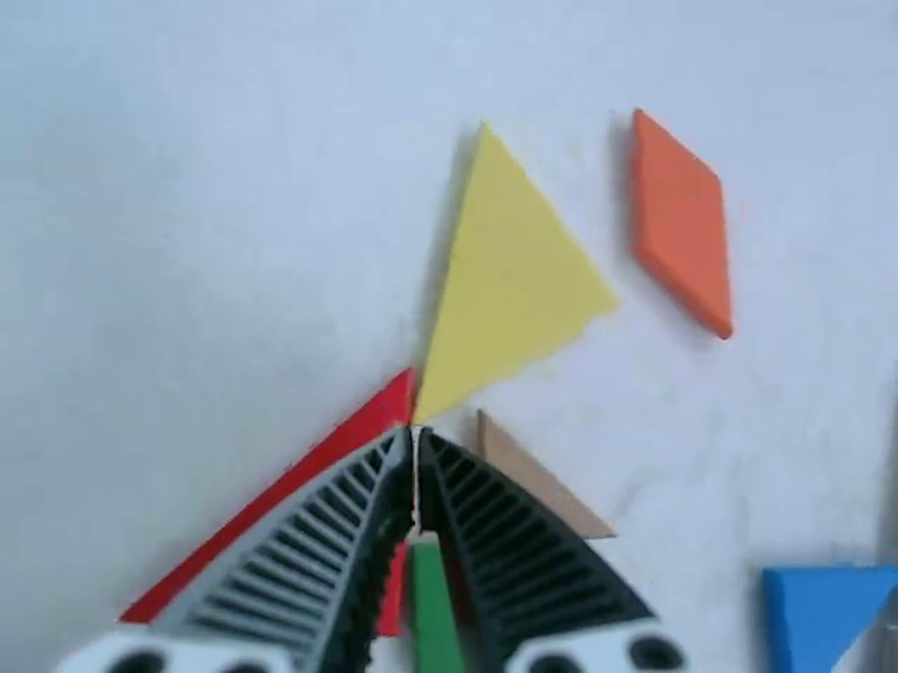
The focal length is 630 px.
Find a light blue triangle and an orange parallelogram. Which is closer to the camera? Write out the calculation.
Light blue triangle: at (821, 617), depth ~ 15.2 cm
Orange parallelogram: at (684, 223), depth ~ 17.7 cm
Compare the depths: 15.2 < 17.7
Answer: light blue triangle
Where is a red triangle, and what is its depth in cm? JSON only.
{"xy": [368, 422], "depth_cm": 15.7}
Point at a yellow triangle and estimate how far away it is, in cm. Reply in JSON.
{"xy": [505, 281], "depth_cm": 16.8}
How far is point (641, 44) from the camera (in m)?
0.200
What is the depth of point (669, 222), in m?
0.176
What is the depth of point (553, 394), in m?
0.169
